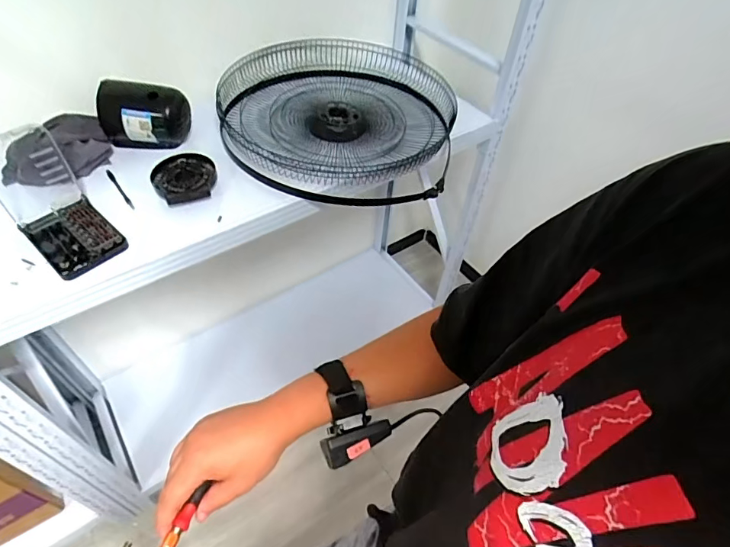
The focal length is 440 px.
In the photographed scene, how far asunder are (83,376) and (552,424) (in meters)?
1.467

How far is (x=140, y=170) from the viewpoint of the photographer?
0.894 m

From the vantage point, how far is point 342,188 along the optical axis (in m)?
0.854

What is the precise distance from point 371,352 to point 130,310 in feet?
3.918

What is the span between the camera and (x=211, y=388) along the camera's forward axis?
161.0cm

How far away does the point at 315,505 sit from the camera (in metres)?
1.309

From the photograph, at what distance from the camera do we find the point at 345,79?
1.097m

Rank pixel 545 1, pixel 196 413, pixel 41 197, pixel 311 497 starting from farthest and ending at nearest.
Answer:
pixel 196 413 → pixel 311 497 → pixel 545 1 → pixel 41 197

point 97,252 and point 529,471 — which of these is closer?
point 529,471

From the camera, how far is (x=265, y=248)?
159.4 centimetres

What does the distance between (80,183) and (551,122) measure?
1180 millimetres

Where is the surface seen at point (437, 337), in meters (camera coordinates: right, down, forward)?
(0.068, 0.061, 0.418)

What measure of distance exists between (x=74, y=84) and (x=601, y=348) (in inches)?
49.36

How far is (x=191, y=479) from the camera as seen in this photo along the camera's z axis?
37.6 cm

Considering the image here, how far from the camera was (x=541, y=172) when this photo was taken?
53.80 inches

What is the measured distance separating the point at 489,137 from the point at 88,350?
1.297m

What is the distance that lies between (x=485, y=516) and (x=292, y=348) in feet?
4.946

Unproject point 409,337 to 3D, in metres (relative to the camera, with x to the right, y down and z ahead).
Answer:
(0.045, 0.065, 0.451)

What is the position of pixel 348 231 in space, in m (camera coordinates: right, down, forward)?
(-0.066, -0.162, 1.715)

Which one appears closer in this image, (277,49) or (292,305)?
(277,49)

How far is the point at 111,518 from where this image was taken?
118.6 centimetres

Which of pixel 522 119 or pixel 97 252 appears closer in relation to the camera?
pixel 97 252

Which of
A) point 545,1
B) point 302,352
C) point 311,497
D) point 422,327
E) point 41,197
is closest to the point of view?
point 422,327
